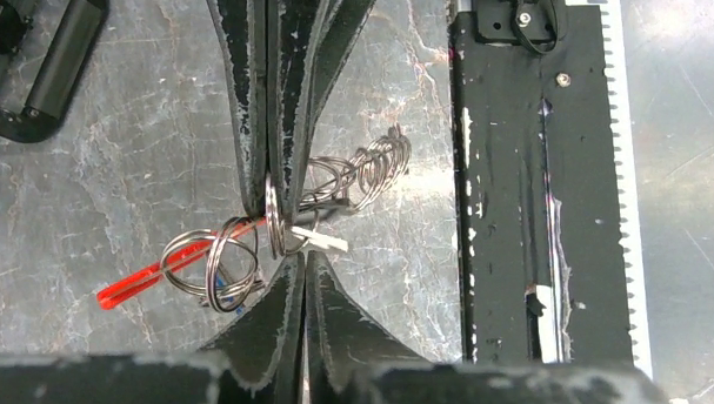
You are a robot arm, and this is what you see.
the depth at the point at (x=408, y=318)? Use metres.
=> 0.366 metres
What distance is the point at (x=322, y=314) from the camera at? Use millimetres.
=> 97 millimetres
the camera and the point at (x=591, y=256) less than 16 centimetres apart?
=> no
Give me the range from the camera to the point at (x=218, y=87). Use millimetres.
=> 372 millimetres
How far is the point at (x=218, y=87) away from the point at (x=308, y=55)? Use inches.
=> 11.4 inches
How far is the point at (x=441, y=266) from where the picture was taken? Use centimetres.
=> 37.4 centimetres
